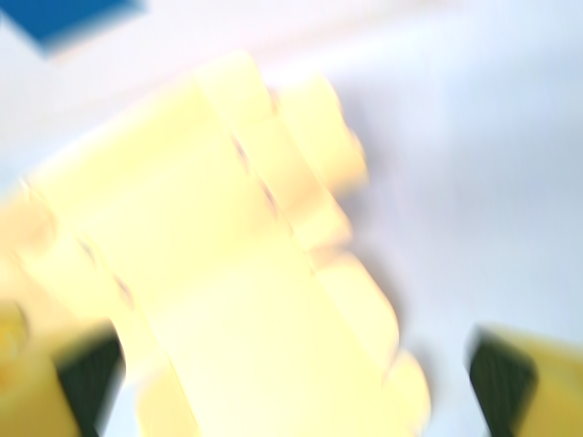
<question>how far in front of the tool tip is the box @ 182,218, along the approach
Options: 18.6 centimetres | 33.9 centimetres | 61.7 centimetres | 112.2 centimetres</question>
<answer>18.6 centimetres</answer>
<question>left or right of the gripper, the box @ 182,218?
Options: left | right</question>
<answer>left</answer>
